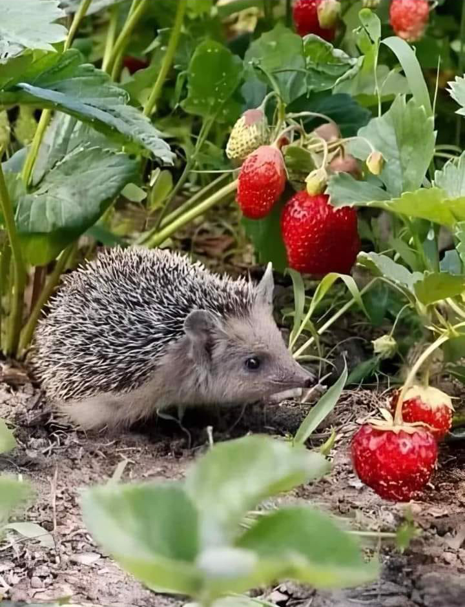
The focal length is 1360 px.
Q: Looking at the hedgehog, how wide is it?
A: 83 mm
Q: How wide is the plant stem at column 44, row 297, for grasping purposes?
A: 5 mm
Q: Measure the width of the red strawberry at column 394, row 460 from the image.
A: 35 mm
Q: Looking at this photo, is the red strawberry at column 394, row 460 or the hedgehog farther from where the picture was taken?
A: The hedgehog
